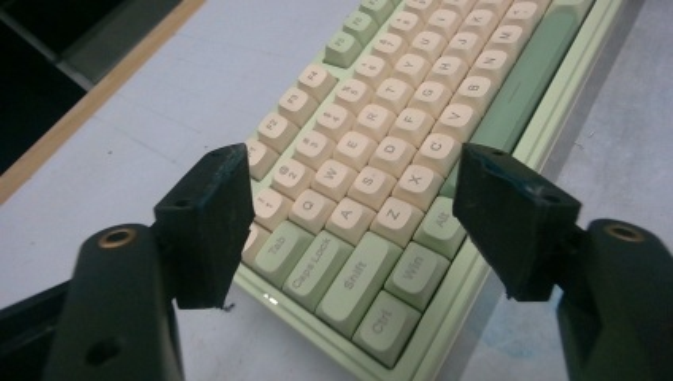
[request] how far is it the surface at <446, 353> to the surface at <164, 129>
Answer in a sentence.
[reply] The actual distance between the surface at <446, 353> and the surface at <164, 129> is close to 26.8 centimeters.
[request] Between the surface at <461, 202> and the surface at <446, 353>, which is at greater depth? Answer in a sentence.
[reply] Between the surface at <461, 202> and the surface at <446, 353>, the one lying at greater depth is the surface at <446, 353>.
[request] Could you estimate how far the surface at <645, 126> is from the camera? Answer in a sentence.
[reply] Along the camera's viewing axis, the surface at <645, 126> is 15.9 centimeters out.
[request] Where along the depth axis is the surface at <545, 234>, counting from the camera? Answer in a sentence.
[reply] The surface at <545, 234> lies at roughly 7.5 centimeters from the camera.
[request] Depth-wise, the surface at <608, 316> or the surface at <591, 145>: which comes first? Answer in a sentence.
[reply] In this photo, of the surface at <608, 316> and the surface at <591, 145>, the one closer to the camera is the surface at <608, 316>.
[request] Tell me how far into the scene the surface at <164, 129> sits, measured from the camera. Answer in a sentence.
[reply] The surface at <164, 129> has a depth from the camera of 28.7 centimeters.
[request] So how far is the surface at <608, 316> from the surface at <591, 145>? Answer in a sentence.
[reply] Measured point to point, the surface at <608, 316> and the surface at <591, 145> are 13.6 centimeters apart.
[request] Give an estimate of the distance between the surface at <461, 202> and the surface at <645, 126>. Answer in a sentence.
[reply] Between the surface at <461, 202> and the surface at <645, 126>, the distance is 12.2 centimeters.
